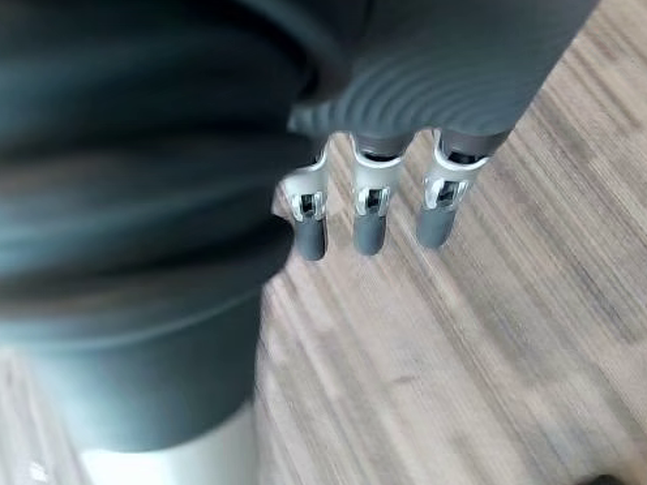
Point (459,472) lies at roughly 54.0cm from the camera.
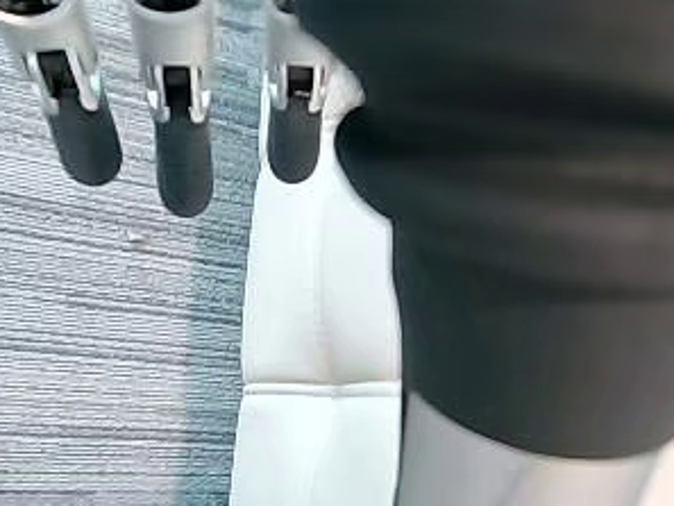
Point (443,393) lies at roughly 6.9cm from the camera.
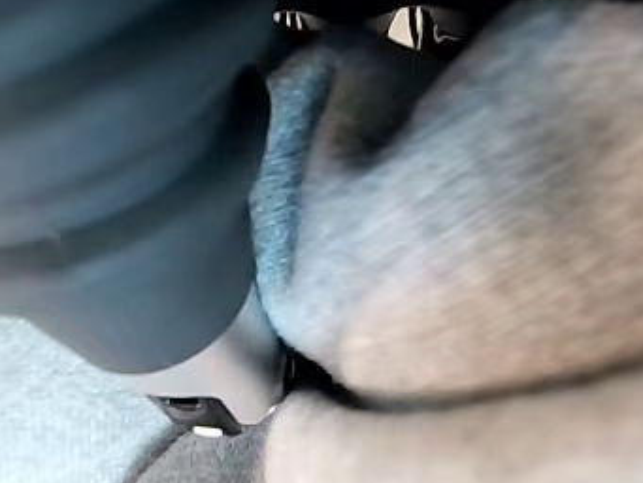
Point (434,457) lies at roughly 6.1cm from the camera.
